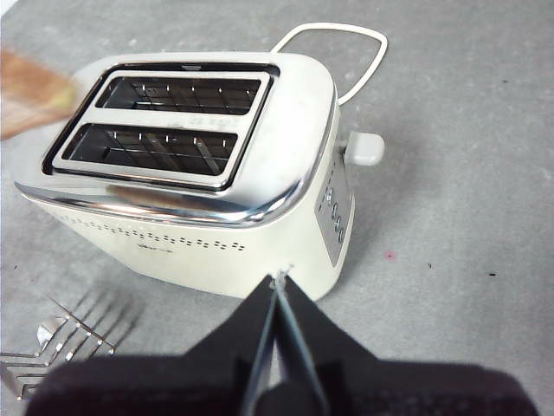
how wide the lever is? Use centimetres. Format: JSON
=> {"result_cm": 2.9}
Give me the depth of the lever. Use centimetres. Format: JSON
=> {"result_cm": 30.7}
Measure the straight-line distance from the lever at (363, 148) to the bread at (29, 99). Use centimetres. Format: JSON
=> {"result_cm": 22.1}
